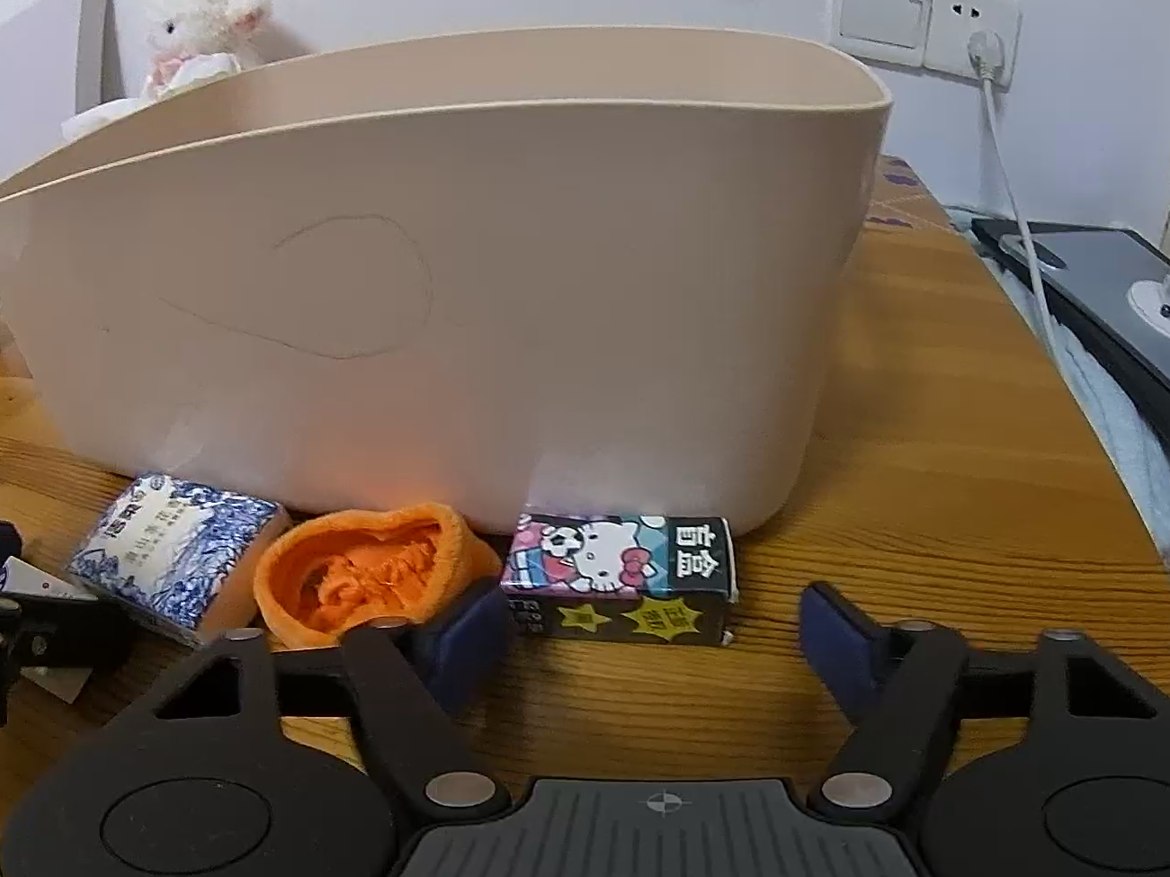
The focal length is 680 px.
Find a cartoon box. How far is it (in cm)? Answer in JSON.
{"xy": [604, 577], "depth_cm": 14.7}
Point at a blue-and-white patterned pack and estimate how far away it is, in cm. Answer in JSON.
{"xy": [174, 548], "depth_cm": 14.5}
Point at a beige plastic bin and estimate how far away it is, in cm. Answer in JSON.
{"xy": [489, 272], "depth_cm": 11.8}
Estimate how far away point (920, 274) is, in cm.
33.5
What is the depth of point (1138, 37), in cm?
43.0
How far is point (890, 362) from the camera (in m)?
0.26
